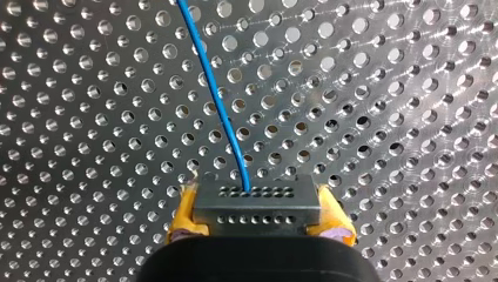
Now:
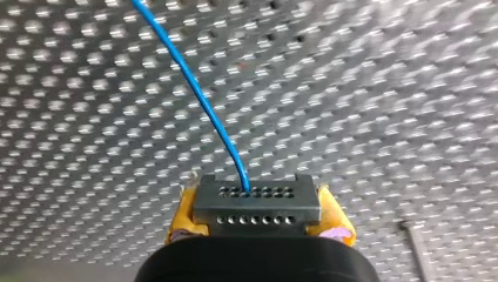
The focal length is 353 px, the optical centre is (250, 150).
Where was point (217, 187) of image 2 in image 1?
on the gripper
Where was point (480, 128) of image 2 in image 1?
out of view
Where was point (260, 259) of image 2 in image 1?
on the gripper
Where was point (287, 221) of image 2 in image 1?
moved
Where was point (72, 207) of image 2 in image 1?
out of view
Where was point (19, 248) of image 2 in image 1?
out of view
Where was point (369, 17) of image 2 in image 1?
out of view
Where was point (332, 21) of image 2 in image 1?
out of view
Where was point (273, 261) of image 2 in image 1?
on the gripper
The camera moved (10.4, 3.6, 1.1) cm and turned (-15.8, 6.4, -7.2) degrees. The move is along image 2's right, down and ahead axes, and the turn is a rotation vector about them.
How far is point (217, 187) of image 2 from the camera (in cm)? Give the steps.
In image 1: it moves with the camera, so can't triangulate
Depth ≈ 12.4 cm
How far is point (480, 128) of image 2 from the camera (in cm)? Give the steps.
In image 1: out of view, so can't triangulate
Depth ≈ 25.9 cm
